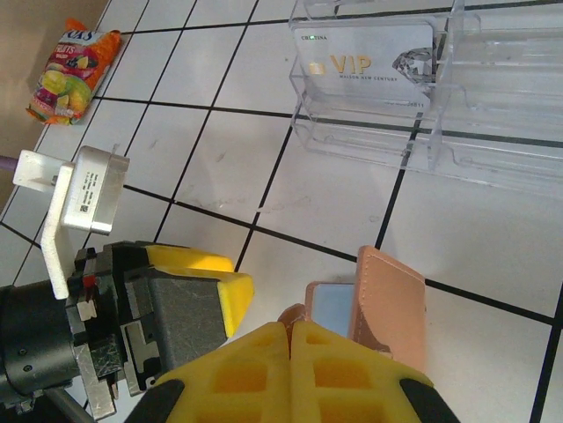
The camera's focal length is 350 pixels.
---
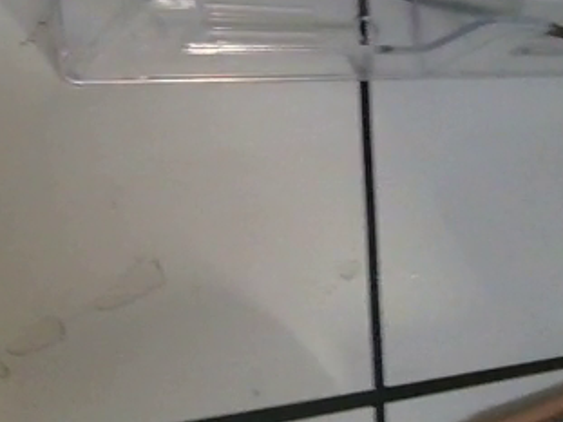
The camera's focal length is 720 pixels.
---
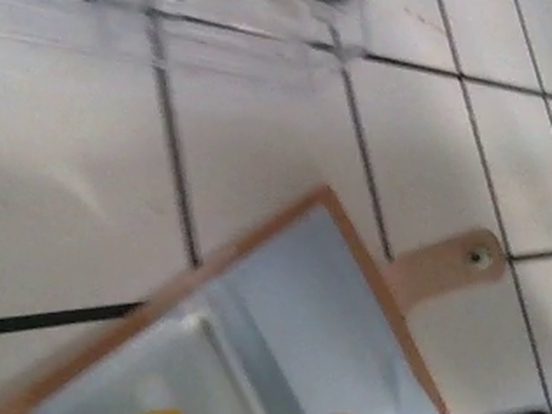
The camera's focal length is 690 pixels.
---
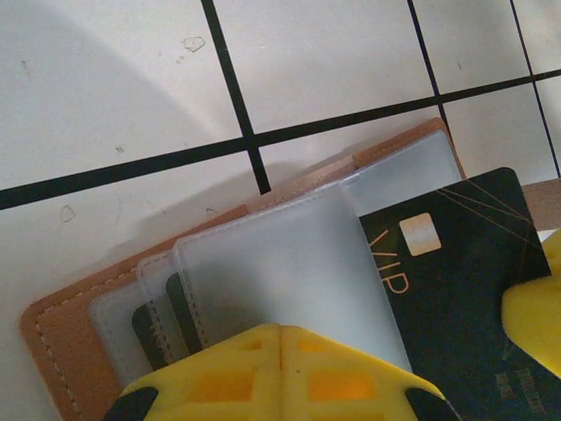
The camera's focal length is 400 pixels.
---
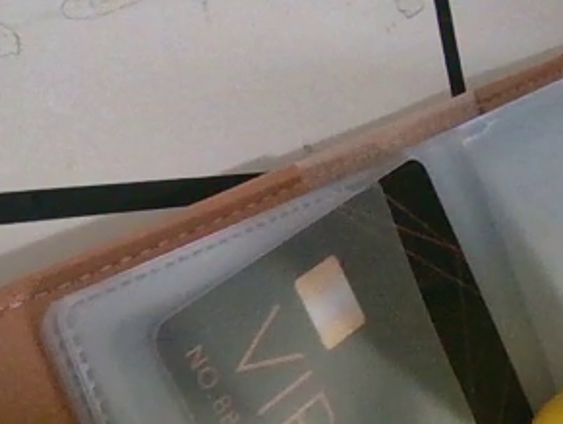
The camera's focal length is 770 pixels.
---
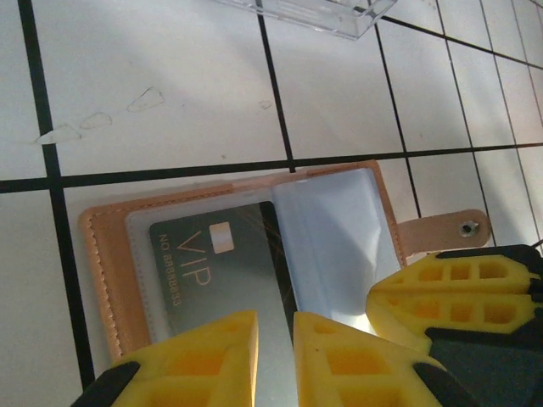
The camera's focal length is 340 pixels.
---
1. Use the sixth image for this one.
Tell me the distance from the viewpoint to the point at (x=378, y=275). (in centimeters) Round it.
17 centimeters
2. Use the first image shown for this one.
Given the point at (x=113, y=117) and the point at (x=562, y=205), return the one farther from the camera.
The point at (x=113, y=117)
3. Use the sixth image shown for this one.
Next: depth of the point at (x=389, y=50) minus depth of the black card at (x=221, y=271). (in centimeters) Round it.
10 centimeters
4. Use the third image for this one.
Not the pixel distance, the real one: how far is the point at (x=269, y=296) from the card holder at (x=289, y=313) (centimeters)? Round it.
1 centimeter
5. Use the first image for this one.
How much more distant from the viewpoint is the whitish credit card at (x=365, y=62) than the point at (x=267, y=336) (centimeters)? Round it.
13 centimeters
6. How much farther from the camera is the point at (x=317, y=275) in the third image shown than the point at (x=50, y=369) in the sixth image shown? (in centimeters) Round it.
15 centimeters
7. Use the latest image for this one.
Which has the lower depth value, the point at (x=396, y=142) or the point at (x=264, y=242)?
The point at (x=264, y=242)
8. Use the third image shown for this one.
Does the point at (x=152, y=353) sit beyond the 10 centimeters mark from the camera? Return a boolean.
True
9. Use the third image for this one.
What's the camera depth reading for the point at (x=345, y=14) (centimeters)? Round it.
31 centimeters
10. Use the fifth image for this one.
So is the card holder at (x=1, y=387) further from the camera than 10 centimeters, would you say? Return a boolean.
False
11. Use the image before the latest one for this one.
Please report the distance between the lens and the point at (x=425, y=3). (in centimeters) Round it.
14 centimeters
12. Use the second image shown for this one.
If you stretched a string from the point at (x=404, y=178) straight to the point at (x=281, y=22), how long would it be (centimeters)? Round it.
5 centimeters
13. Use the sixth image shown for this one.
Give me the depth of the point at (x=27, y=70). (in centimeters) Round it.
11 centimeters
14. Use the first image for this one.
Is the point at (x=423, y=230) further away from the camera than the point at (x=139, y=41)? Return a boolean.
False
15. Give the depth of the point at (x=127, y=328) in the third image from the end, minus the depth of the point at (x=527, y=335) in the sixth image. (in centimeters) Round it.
-2 centimeters
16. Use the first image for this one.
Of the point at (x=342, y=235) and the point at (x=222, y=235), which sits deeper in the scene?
The point at (x=222, y=235)
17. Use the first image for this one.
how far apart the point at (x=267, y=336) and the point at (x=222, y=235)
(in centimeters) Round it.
21 centimeters
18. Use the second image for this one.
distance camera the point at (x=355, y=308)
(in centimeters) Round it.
17 centimeters
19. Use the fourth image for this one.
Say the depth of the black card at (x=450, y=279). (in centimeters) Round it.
11 centimeters
